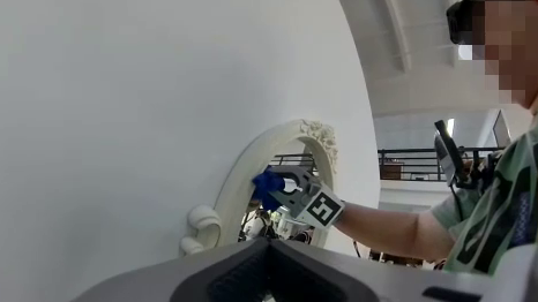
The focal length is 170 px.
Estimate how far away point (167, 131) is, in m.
0.284
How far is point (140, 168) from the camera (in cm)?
25.0
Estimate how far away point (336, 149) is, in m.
0.645
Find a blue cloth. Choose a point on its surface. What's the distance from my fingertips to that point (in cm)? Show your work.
Where the fingertips would meet: pixel (279, 234), depth ≈ 11.0 cm
Blue cloth: pixel (268, 182), depth ≈ 38.8 cm
Ahead = object depth − fingertip depth = 38.8 − 11.0 = 27.8 cm
Right of the fingertips ≈ -0.6 cm
Down from the fingertips ≈ 1.1 cm
Straight-line distance = √(ahead² + right² + down²) = √(27.8² + (-0.6)² + 1.1²) = 27.8 cm
